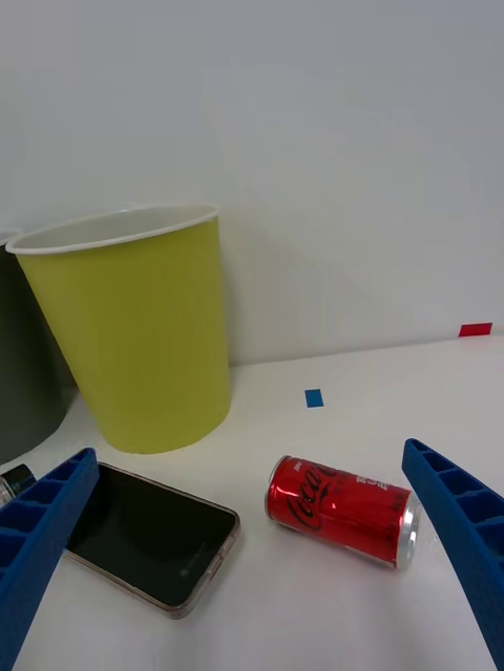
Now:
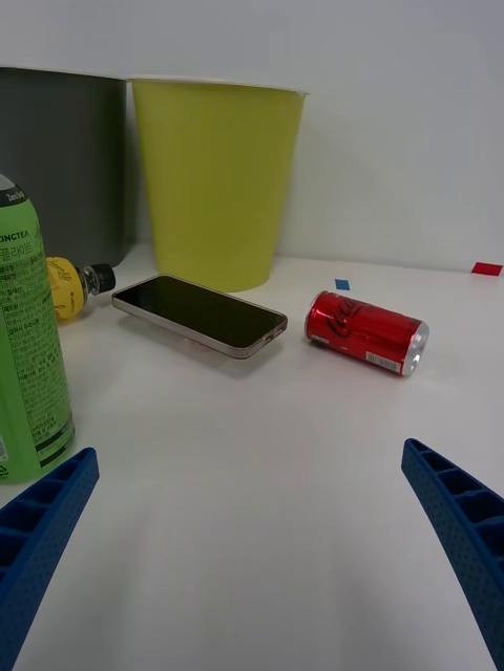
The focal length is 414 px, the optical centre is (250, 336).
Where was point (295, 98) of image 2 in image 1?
[204, 226]
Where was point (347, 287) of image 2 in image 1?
[319, 402]
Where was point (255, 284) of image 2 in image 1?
[213, 424]
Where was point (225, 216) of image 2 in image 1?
[154, 371]
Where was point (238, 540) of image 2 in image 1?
out of view
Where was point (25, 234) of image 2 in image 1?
out of view
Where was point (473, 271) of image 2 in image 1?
[460, 335]
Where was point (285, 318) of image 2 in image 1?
[236, 517]
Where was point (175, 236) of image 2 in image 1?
[105, 401]
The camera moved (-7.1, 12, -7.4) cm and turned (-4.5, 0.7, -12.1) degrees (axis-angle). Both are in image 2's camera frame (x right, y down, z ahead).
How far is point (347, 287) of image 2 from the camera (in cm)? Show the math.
Same point in image 1: (319, 402)
Lens distortion: small
With the camera's turn undone = (319, 402) rotated by (4.5, -0.7, 12.1) degrees = (301, 381)
Shift in y = 381 - 287 = 94 px
Pixels from centre = 381 - 336 = 45 px
Depth = (focal length · move down - pixels from centre · move ahead) / shift = (414 · 12 - 45 · (-7.4)) / 94 = (4968 - (-333)) / 94 = 5301 / 94 = 56.4 cm
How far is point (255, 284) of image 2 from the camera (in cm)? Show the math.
Same point in image 1: (213, 424)
Lens distortion: small
With the camera's turn undone = (213, 424) rotated by (4.5, -0.7, 12.1) degrees = (194, 381)
Shift in y = 381 - 284 = 97 px
Pixels from centre = 381 - 336 = 45 px
Depth = (focal length · move down - pixels from centre · move ahead) / shift = (414 · 12 - 45 · (-7.4)) / 97 = (4968 - (-333)) / 97 = 5301 / 97 = 54.6 cm
